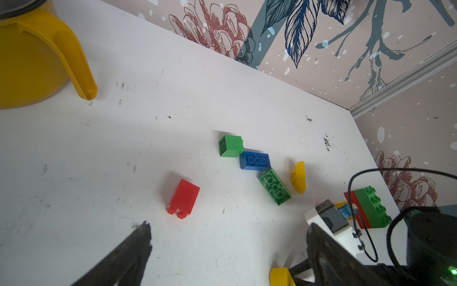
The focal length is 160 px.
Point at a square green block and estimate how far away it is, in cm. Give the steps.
Pixel: (230, 147)
Opposite edges: (219, 146), (243, 146)
Apparent size = 243 − 219 = 24 px
True size ≈ 4.8 cm
Distance from the camera = focal length × true size / apparent size = 160 × 4.8 / 24 = 32.0 cm
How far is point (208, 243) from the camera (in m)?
0.245
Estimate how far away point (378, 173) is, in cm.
60.5
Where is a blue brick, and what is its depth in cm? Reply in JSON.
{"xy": [254, 161], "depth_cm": 33.3}
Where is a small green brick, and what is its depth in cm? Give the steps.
Pixel: (378, 217)
Opposite edges: (364, 211), (380, 203)
Apparent size = √((380 − 364)² + (211 − 203)²) = 18 px
True size ≈ 3.3 cm
Distance from the camera = focal length × true size / apparent size = 160 × 3.3 / 18 = 29.3 cm
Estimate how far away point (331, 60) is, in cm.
57.5
